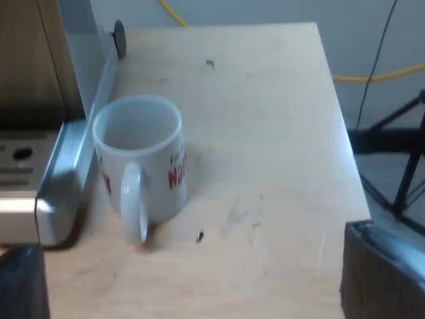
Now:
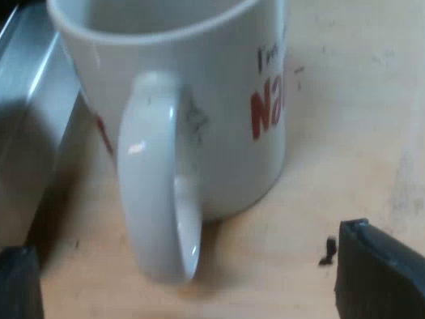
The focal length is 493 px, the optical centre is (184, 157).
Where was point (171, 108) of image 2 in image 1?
[138, 177]
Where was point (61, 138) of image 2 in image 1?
[84, 185]
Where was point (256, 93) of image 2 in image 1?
[170, 171]
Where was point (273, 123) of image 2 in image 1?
[178, 183]
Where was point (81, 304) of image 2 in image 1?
[94, 257]
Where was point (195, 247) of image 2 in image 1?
[144, 231]
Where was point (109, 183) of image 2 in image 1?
[105, 207]
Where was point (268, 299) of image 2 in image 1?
[173, 255]
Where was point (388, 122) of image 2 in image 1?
[234, 183]
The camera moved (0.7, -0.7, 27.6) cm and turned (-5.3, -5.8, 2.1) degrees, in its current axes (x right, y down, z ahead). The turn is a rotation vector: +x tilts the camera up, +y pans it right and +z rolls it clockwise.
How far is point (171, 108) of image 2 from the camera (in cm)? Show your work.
Match in image 1: (138, 177)
Lens distortion: small
With the camera's turn undone = (138, 177) rotated by (5.3, 5.8, -2.1) degrees = (188, 132)
Disparity in y = 132 - 108 = 24 px
Pixels from centre = 132 - 157 = -25 px
Depth = (focal length * move down - pixels from centre * move ahead) / disparity = (493 * (-0.7) - (-25) * 27.6) / 24 = (-345.1 - (-690)) / 24 = 344.9 / 24 = 14.4 cm
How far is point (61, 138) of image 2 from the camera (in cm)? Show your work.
Match in image 1: (84, 185)
Lens distortion: small
With the camera's turn undone = (84, 185) rotated by (5.3, 5.8, -2.1) degrees = (135, 142)
Disparity in x = 135 - 61 = 74 px
Pixels from centre = 135 - 184 = -49 px
Depth = (focal length * move right - pixels from centre * move ahead) / disparity = (493 * 0.7 - (-49) * 27.6) / 74 = (345.1 - (-1352.4)) / 74 = 1697.5 / 74 = 22.9 cm
